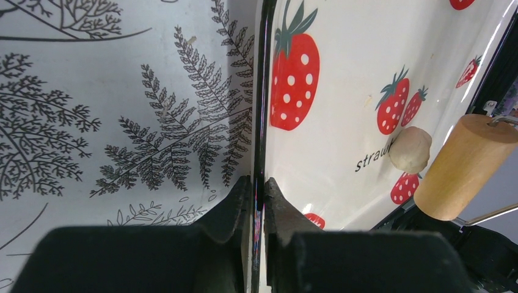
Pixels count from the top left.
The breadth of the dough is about 3.5 cm.
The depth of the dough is 25.0 cm.
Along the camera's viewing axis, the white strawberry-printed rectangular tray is 17.8 cm out.
